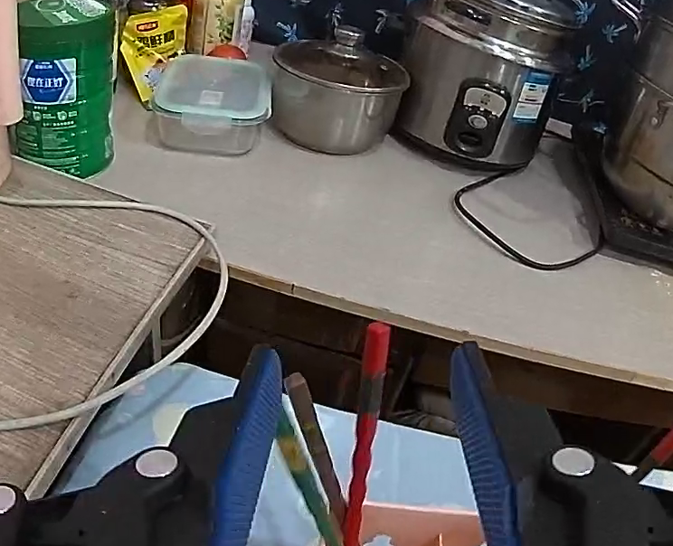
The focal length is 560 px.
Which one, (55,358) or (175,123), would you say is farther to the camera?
(175,123)

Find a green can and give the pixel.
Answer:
(64, 87)

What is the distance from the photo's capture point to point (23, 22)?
449 millimetres

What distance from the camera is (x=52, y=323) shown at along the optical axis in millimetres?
390

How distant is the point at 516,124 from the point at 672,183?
230 mm

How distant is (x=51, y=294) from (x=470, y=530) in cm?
35.5

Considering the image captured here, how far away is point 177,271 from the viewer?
0.47 metres

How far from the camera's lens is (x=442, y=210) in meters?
0.68

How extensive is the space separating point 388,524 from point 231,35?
0.78 m

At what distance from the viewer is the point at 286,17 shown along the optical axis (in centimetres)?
100.4

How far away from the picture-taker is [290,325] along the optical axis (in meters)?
0.57

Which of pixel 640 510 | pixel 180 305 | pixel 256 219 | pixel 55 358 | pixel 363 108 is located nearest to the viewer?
pixel 640 510

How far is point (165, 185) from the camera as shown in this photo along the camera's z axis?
60.6 centimetres

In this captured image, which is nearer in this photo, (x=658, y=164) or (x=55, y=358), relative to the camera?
(x=55, y=358)

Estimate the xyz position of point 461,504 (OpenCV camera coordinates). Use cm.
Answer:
(9.7, 18.7, 40.9)

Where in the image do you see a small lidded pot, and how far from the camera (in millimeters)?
[340, 96], 676 millimeters

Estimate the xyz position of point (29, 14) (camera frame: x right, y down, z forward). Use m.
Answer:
(-0.328, -0.260, 0.472)

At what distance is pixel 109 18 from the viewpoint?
1.650ft

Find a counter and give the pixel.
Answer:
(363, 222)

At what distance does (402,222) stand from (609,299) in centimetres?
26.4

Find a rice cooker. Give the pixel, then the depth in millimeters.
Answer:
(485, 78), 670 millimeters
